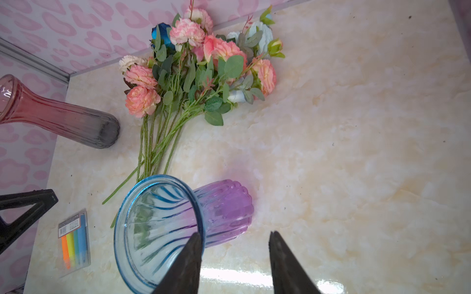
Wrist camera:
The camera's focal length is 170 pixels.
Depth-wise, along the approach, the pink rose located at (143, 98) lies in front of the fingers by 334mm.
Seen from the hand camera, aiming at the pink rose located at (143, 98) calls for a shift up.
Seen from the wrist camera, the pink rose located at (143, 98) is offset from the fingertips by 209mm to the left.
